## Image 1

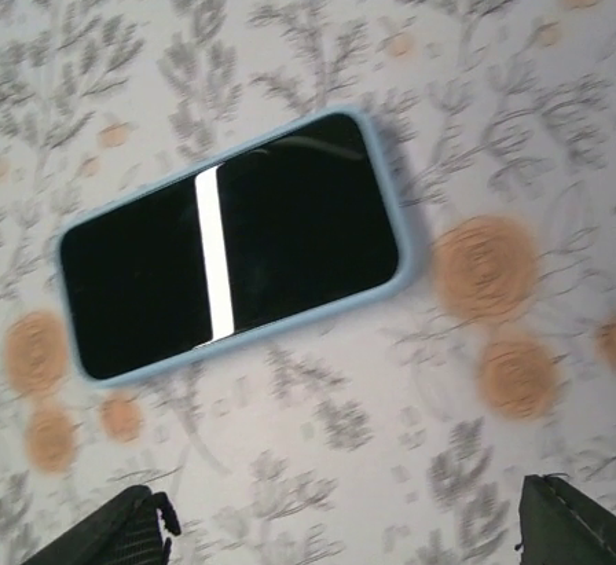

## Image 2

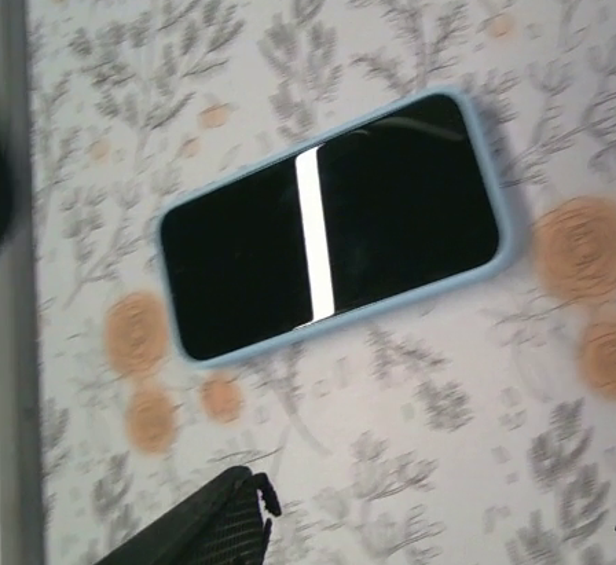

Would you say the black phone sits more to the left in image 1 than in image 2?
yes
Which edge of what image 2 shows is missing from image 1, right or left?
left
